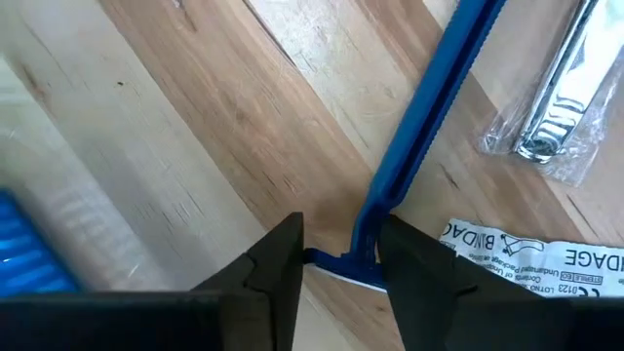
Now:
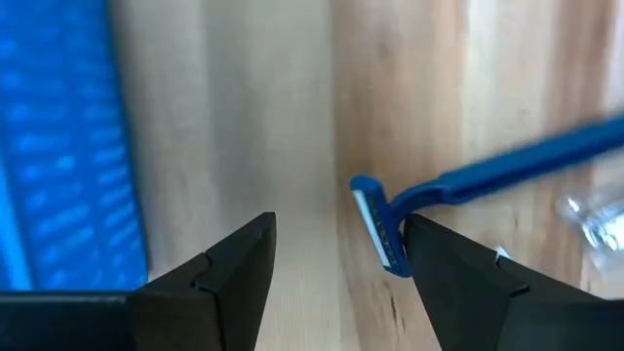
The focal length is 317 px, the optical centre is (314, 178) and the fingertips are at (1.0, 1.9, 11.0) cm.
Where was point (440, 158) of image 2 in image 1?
[351, 174]
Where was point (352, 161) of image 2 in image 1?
[270, 212]
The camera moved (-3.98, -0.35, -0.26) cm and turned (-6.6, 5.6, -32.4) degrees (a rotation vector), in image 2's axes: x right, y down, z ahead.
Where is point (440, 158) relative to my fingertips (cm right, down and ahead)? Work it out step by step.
Same point in image 1: (351, 174)
Lens distortion: small
With the camera's turn undone = (351, 174) rotated by (6.6, -5.6, 32.4) degrees = (328, 151)
Disparity in x = 328 − 440 = -112 px
Pixels from centre = 328 − 314 = 14 px
Depth = (focal length × move right − pixels from centre × move ahead) / disparity = (317 × (-3.98) − 14 × (-0.26)) / (-112) = (-1261.66 − (-3.64)) / (-112) = -1258.02 / (-112) = 11.2 cm
Right of the camera = (x − centre x) × depth / focal length = (440 − 314) × 11.2 / 317 = 4.5 cm
Down from the camera = (y − centre y) × depth / focal length = (158 − 178) × 11.2 / 317 = -0.7 cm
Offset = (right, down, depth) − fingertips = (4.5, -0.7, 11.2) − (1.0, 1.9, 11.0) = (3.5, -2.6, 0.2) cm
Between the fingers? no
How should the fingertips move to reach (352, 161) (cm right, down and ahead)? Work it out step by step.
Same point in image 1: (270, 212)
Lens distortion: small
With the camera's turn undone = (270, 212) rotated by (6.6, -5.6, 32.4) degrees = (238, 140)
Disparity in x = 238 − 352 = -114 px
Pixels from centre = 238 − 314 = -76 px
Depth = (focal length × move right − pixels from centre × move ahead) / disparity = (317 × (-3.98) − (-76) × (-0.26)) / (-114) = (-1261.66 − 19.76) / (-114) = -1281.42 / (-114) = 11.2 cm
Right of the camera = (x − centre x) × depth / focal length = (352 − 314) × 11.2 / 317 = 1.3 cm
Down from the camera = (y − centre y) × depth / focal length = (161 − 178) × 11.2 / 317 = -0.6 cm
Offset = (right, down, depth) − fingertips = (1.3, -0.6, 11.2) − (1.0, 1.9, 11.0) = (0.3, -2.5, 0.2) cm
Between the fingers? no
